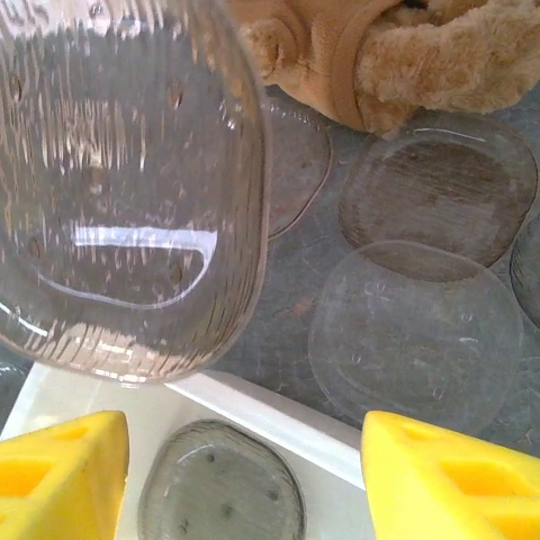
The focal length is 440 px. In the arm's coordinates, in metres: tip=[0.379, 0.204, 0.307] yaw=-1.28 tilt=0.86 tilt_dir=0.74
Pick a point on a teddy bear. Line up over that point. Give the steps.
Teddy bear: at (368, 62)
Going straight down, the gripper lands at: (410, 410)
Gap right in the image ≈ 0.009 m (as if seen from straight overhead; perspective puts the point's pixel left of the landing spot)
Gap up in the image ≈ 0.245 m
Image right, in the arm's axes = (cos(yaw), sin(yaw)) = (cos(-1.28), sin(-1.28)) = (0.287, -0.958)
Image up, in the arm's axes = (-sin(yaw), cos(yaw)) = (0.958, 0.287)
Move = gap right * image right + gap up * image up = 0.009 * (0.287, -0.958) + 0.245 * (0.958, 0.287) = (0.237, 0.062) m
Target = tip + move = (0.379, 0.204) + (0.237, 0.062) = (0.616, 0.266) m
Length of the move = sqrt(0.237^2 + 0.062^2) = 0.245 m
Lined up before the move (within 0.02 m)? 0.245 >= 0.02, so no
